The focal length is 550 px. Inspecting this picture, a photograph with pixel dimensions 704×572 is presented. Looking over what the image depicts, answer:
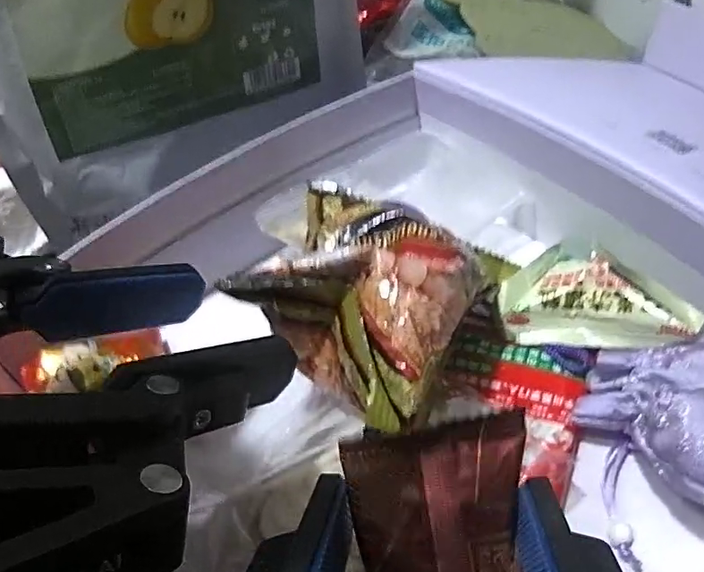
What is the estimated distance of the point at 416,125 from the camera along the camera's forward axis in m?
0.252

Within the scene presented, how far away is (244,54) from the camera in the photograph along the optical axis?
0.222 metres

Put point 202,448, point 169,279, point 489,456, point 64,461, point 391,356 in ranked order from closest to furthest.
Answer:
point 64,461, point 489,456, point 391,356, point 169,279, point 202,448

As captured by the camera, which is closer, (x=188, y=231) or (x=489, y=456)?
(x=489, y=456)

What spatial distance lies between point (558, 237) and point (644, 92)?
0.122m

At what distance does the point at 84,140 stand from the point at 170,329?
0.097 metres

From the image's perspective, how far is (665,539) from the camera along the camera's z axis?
13.2 cm

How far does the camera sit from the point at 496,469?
0.112 m

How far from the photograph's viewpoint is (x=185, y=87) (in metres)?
0.222

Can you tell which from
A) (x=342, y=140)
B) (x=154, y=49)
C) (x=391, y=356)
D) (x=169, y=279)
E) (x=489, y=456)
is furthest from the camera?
(x=342, y=140)

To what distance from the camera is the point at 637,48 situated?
1.188 feet

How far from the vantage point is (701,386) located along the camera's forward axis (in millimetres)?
126

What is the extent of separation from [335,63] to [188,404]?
7.44 inches

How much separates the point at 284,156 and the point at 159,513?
17.5 cm

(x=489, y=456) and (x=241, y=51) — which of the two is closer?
(x=489, y=456)

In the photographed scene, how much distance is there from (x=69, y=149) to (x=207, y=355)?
168 millimetres

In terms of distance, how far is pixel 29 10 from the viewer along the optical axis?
0.591 ft

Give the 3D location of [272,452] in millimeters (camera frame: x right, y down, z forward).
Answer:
(-28, 56, 181)

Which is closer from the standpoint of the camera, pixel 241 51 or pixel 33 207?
pixel 241 51

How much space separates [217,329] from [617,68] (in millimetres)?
282

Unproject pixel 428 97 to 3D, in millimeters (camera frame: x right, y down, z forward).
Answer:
(32, -86, 239)

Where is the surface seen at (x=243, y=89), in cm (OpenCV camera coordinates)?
(-5.0, -8.7, 23.2)

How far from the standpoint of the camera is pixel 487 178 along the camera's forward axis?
0.228 meters
